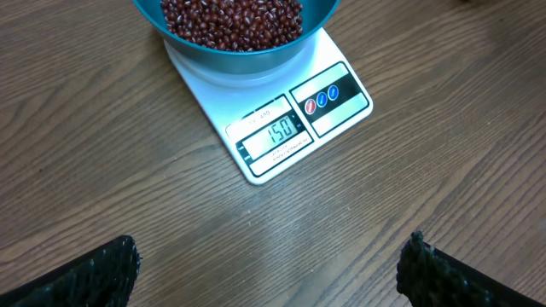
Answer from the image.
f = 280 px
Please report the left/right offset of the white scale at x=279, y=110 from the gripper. Right: 0.5 cm.
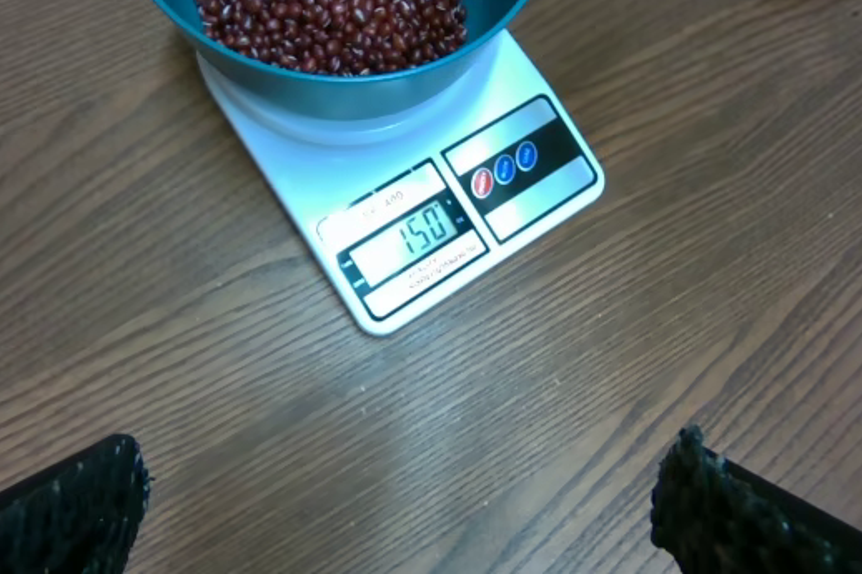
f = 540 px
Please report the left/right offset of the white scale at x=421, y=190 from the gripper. Right: 0.5 cm.
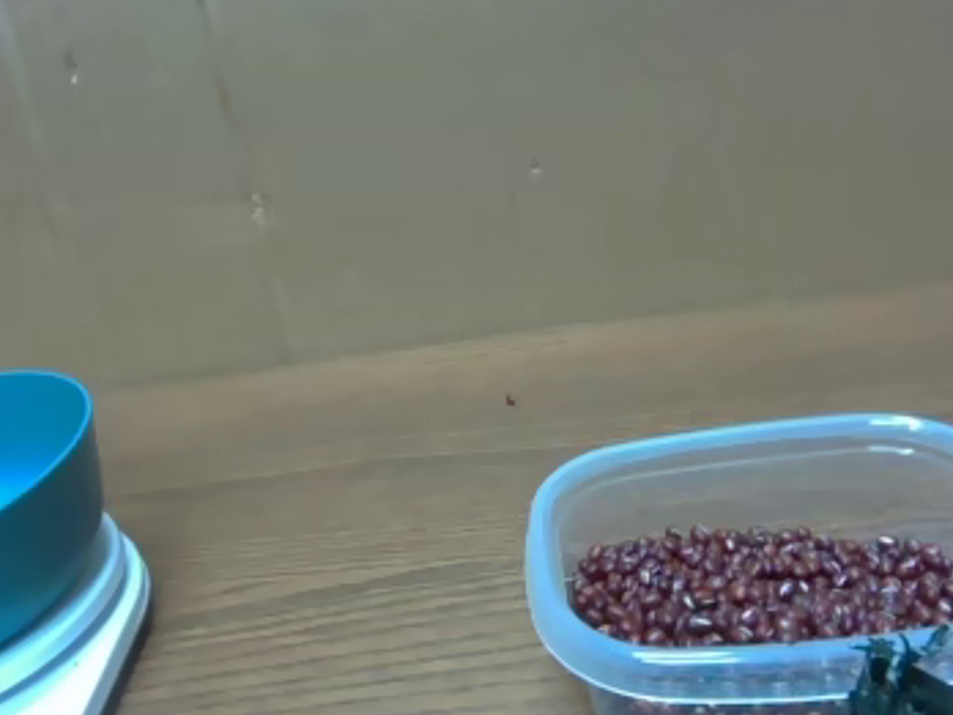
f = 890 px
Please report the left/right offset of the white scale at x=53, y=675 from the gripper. Left: 14.6 cm.
